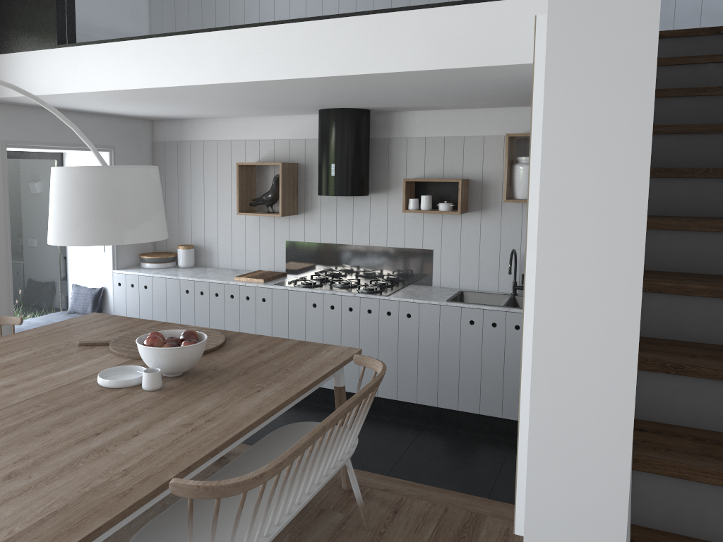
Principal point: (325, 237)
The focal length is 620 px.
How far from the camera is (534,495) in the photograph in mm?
1179

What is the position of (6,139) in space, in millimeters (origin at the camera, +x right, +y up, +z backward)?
(-2387, 735, -4667)

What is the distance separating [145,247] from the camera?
610 centimetres

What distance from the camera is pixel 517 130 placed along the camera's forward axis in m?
4.65

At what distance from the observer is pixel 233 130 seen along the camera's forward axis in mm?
5707

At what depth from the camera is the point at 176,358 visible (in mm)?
2687

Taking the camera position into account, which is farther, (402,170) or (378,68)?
(402,170)

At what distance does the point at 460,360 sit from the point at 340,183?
62.9 inches

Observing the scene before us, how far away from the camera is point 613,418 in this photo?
1.11 metres

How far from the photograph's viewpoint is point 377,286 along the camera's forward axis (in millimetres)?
4964

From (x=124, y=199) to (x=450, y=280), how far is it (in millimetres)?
3224

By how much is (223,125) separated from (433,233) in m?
2.21

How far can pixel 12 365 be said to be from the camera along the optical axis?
294 centimetres

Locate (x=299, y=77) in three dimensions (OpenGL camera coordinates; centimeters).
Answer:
(-14, 83, -326)

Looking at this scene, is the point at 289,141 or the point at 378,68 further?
the point at 289,141

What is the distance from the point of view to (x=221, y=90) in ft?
12.4

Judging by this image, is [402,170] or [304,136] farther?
[304,136]

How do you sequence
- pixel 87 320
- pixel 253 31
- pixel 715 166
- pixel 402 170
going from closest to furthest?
pixel 715 166 → pixel 253 31 → pixel 87 320 → pixel 402 170

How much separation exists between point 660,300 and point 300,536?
73.6 inches

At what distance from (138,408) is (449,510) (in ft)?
5.42

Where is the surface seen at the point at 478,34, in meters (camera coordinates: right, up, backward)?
(0.70, 0.93, -2.86)

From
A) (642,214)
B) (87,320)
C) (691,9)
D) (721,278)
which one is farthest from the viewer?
(691,9)

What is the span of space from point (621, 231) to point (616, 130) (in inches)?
6.8
